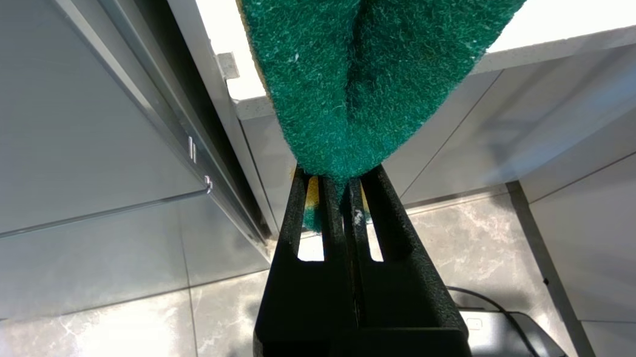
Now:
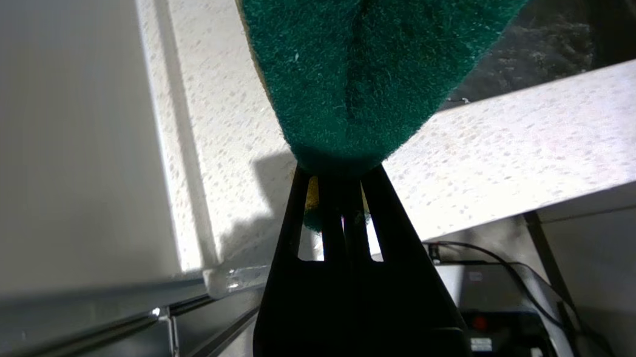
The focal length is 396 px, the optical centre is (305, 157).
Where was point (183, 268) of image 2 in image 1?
[215, 49]
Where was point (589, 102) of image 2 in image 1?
out of view
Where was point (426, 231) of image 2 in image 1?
hidden
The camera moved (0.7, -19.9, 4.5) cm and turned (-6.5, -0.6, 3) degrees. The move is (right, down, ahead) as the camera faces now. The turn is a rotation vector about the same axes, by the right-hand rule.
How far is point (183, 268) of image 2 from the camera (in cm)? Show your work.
Same point in image 1: (215, 49)
Lens distortion: small
Without the rotation = (215, 49) rotated by (6.5, 0.6, -3) degrees = (209, 4)
Parallax in y = 4 - 268 = -264 px
Pixels from centre = 4 - 157 = -153 px
Depth = (focal length × move down - pixels from centre × move ahead) / parallax = (396 × (-19.9) - (-153) × 4.5) / (-264) = (-7880.4 - (-688.5)) / (-264) = -7191.9 / (-264) = 27.2 cm
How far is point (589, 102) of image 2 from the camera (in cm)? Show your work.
Same point in image 1: out of view, so can't triangulate
Depth ≈ 34.0 cm
